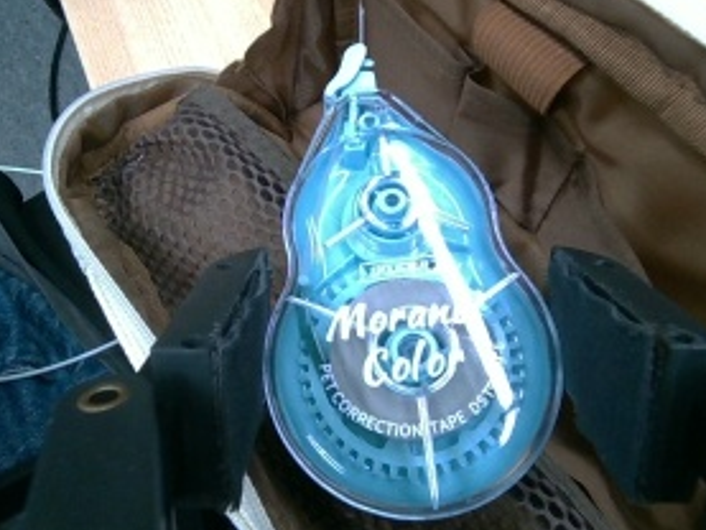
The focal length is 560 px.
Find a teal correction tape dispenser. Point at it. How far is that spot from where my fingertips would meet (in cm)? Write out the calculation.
Where the fingertips would meet: at (404, 279), depth ~ 11.2 cm
Teal correction tape dispenser: at (411, 365), depth ~ 7.7 cm
Forward = object depth - fingertip depth = 7.7 - 11.2 = -3.5 cm
Right of the fingertips ~ -0.2 cm
Down from the fingertips ~ 1.0 cm
Total distance = sqrt(forward**2 + right**2 + down**2) = sqrt((-3.5)**2 + (-0.2)**2 + 1.0**2) = 3.6 cm
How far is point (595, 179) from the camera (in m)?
0.14
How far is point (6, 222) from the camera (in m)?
0.30
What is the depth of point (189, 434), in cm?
6.9
